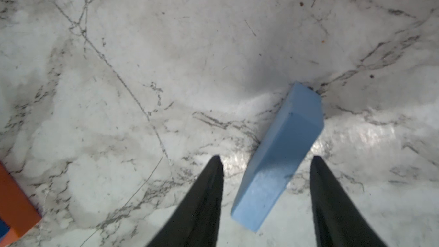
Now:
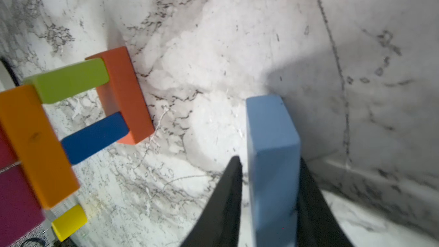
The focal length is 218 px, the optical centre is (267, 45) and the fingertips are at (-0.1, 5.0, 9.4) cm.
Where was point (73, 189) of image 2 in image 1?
out of view
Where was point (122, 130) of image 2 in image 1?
[1, 232]
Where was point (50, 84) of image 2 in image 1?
out of view
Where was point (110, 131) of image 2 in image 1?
out of view
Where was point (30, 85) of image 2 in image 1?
out of view
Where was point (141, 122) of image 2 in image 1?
[25, 215]
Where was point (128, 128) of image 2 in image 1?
[8, 226]
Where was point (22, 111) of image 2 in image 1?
out of view
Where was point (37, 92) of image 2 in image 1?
out of view
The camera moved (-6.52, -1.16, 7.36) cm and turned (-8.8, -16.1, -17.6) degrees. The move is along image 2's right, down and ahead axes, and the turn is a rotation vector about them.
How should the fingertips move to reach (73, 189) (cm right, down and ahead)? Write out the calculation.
Same point in image 1: out of view, so can't triangulate
Depth by eye ≈ 11.2 cm
Right of the camera ≈ -10.0 cm
Down from the camera ≈ 7.0 cm
From the fingertips = (right, down, depth) - fingertips = (-10.0, 7.0, 11.2) - (-0.1, 5.0, 9.4) = (-9.9, 2.0, 1.8) cm
Between the fingers? no
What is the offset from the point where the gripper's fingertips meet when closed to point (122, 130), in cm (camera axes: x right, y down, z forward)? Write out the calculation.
Same point in image 1: (1, 232)
Lens distortion: small, but non-square pixels can throw off triangulation
Depth by eye ≈ 13.6 cm
Right of the camera ≈ -9.1 cm
Down from the camera ≈ 5.0 cm
From the fingertips = (right, down, depth) - fingertips = (-9.1, 5.0, 13.6) - (-0.1, 5.0, 9.4) = (-9.0, 0.0, 4.2) cm
Between the fingers? no
